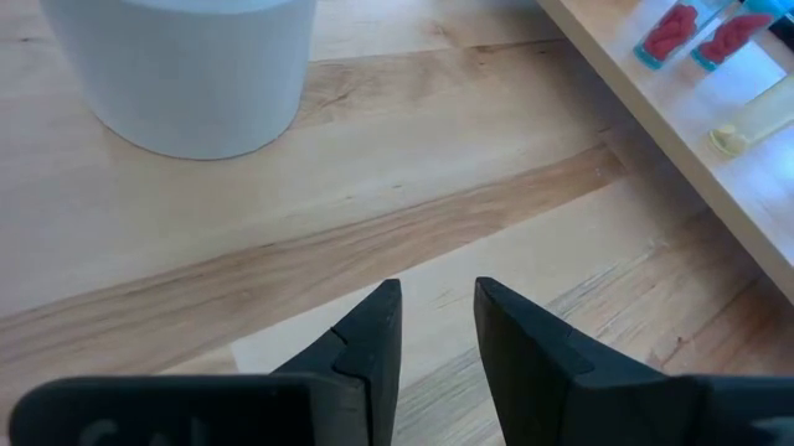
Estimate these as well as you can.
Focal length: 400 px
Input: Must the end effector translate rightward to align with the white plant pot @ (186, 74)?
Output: no
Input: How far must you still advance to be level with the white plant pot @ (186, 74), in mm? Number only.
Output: 44
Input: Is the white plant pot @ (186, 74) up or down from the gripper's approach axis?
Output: up
